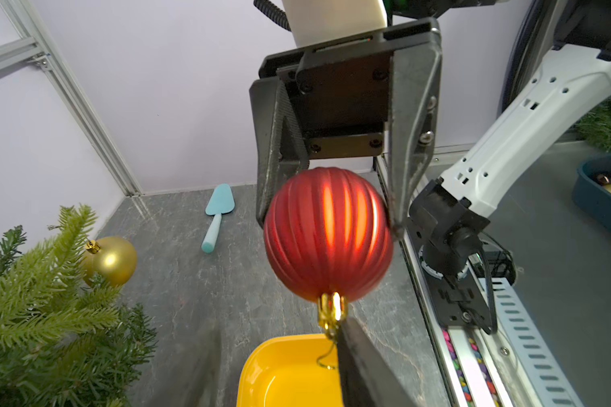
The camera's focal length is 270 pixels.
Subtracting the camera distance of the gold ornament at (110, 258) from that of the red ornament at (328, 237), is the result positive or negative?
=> negative
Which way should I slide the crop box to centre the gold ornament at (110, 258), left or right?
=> left
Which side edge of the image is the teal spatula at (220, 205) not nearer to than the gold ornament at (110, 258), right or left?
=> left
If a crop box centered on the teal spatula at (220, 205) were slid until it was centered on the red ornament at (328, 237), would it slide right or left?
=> right
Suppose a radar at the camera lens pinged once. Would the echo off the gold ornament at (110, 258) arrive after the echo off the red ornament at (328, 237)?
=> yes
